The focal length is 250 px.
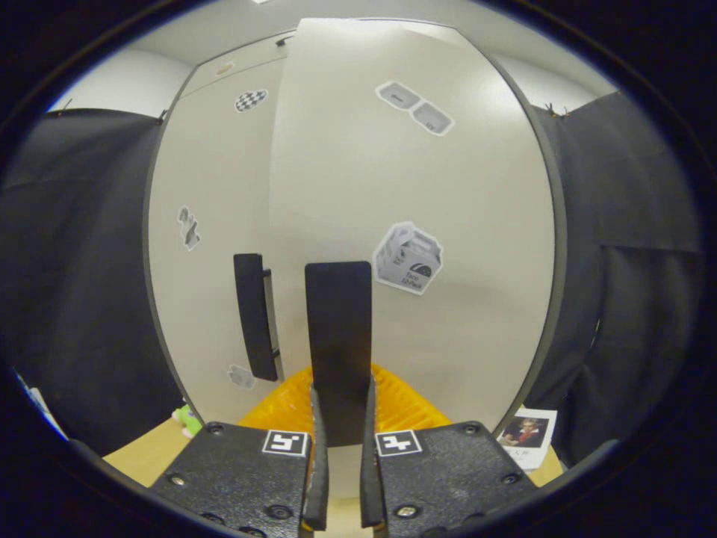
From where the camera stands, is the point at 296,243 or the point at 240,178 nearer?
the point at 296,243

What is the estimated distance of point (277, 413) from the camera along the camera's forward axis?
0.077 meters

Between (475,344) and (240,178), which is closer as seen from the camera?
(475,344)

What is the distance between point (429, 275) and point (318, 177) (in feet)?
0.349

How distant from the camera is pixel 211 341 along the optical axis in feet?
0.852

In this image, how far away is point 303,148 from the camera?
0.483 ft

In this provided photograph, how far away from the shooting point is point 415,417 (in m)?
0.075

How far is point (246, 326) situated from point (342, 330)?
5.51 inches

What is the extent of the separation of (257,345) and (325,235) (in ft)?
0.467

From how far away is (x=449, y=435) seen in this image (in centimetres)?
5.6

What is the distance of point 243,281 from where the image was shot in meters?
0.199

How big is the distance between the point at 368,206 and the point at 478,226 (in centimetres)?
7.9

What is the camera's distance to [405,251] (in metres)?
0.158

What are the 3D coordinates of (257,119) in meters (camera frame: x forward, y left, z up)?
(0.194, 0.104, 0.183)

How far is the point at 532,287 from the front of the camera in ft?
0.508

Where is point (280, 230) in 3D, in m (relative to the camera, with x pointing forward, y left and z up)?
(0.155, 0.052, 0.030)

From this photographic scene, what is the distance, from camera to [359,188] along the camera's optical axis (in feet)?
0.501

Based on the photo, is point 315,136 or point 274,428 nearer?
point 274,428

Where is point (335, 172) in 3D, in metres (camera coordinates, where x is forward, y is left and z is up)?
(0.150, 0.014, 0.073)

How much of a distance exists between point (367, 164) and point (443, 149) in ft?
0.188

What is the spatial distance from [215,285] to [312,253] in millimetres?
166

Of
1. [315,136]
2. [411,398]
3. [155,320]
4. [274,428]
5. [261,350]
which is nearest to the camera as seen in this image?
[274,428]

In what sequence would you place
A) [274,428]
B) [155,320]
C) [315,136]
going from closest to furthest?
[274,428] < [315,136] < [155,320]
